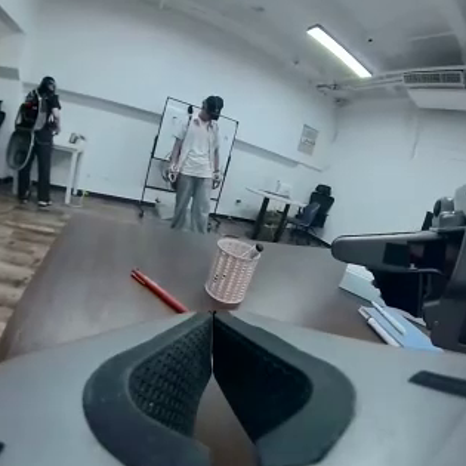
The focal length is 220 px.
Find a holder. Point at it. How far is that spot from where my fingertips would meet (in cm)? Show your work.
Where the fingertips would meet: at (225, 304), depth ≈ 11.0 cm
Holder: at (234, 271), depth ≈ 38.8 cm
Ahead = object depth − fingertip depth = 38.8 − 11.0 = 27.8 cm
Right of the fingertips ≈ 3.5 cm
Down from the fingertips ≈ 7.1 cm
Straight-line distance = √(ahead² + right² + down²) = √(27.8² + 3.5² + 7.1²) = 28.9 cm
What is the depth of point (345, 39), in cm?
259.5
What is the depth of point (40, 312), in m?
0.239
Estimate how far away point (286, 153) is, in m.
4.092
